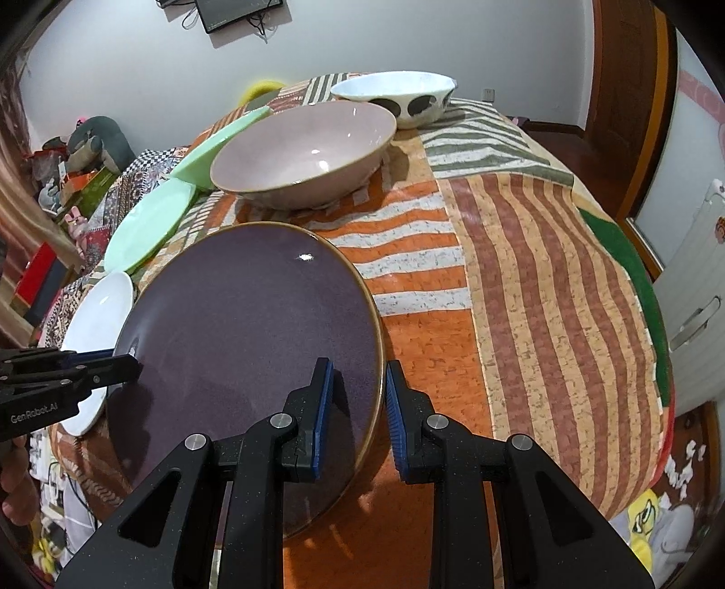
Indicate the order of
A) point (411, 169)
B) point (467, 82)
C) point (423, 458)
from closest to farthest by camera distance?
point (423, 458) < point (411, 169) < point (467, 82)

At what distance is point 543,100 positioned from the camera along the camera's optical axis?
1175mm

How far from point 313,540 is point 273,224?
0.587 feet

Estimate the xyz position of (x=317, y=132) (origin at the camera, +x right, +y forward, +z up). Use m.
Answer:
(-0.036, 0.240, 0.168)

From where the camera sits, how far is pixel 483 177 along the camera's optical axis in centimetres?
16.7

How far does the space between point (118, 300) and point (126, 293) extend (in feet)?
0.080

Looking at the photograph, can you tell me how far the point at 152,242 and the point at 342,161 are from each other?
0.819 ft

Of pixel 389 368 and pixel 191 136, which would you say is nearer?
pixel 389 368

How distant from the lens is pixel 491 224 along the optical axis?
154 millimetres

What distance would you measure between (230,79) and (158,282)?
149.3cm

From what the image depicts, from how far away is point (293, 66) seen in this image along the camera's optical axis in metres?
1.022

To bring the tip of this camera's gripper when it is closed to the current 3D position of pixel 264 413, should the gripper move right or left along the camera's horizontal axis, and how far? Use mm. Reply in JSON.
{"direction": "left", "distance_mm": 44}

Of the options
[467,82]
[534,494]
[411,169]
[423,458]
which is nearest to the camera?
[534,494]

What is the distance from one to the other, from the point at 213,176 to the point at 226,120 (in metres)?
0.658

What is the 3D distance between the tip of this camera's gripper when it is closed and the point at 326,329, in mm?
28

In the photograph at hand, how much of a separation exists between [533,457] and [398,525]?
0.075 meters

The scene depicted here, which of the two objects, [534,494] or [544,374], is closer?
[534,494]

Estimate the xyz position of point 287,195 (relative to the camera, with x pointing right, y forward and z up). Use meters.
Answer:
(-0.043, 0.168, 0.069)

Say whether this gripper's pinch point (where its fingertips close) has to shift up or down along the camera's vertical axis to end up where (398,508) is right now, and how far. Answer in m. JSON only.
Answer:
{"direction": "down", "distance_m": 0.055}

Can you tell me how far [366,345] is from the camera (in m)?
0.121

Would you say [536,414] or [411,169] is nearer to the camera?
[536,414]

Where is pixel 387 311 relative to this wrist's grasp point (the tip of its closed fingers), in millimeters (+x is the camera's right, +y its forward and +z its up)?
(16, 19, 31)

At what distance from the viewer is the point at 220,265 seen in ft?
0.556

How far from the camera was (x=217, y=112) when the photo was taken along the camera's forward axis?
1.139 meters

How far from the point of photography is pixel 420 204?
0.175 metres

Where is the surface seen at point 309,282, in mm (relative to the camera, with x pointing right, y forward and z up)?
(-24, 148, 10)

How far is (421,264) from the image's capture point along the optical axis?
0.155m
